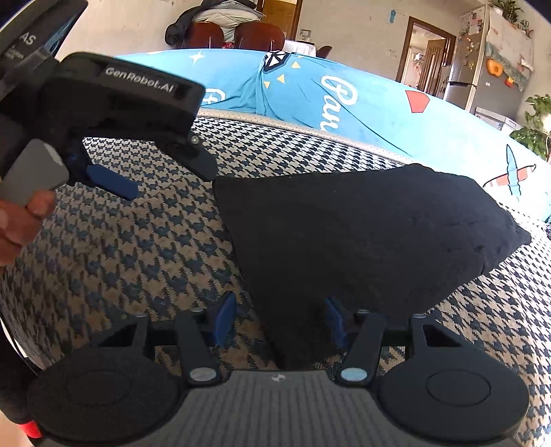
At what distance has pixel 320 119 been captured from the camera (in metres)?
0.50

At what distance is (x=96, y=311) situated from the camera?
13.8cm

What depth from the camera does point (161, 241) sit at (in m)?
0.20

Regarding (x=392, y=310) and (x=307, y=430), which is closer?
(x=307, y=430)

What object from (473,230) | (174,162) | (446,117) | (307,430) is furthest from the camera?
(446,117)

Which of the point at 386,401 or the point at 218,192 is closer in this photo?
the point at 386,401

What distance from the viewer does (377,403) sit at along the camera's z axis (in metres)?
0.05

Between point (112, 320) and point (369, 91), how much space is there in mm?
568

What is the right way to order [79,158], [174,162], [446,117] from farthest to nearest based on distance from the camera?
[446,117] > [174,162] > [79,158]

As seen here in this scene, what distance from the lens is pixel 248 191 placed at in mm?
256

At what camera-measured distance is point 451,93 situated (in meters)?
1.79

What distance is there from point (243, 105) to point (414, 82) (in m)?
4.62

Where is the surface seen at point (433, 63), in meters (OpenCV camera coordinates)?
(2.695, -3.051, 3.038)

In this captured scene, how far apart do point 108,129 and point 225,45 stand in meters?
1.88

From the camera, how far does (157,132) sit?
4.40 inches

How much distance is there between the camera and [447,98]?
1.90 metres

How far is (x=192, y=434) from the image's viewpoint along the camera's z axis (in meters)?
0.04

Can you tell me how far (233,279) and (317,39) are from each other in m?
4.36

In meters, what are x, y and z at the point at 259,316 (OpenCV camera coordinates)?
(-0.011, 0.047, 0.152)

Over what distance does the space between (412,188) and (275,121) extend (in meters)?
0.32

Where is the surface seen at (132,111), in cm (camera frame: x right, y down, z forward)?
(-6.6, -5.8, 9.3)

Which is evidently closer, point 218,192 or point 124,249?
point 124,249

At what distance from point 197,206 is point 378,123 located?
42.2 centimetres
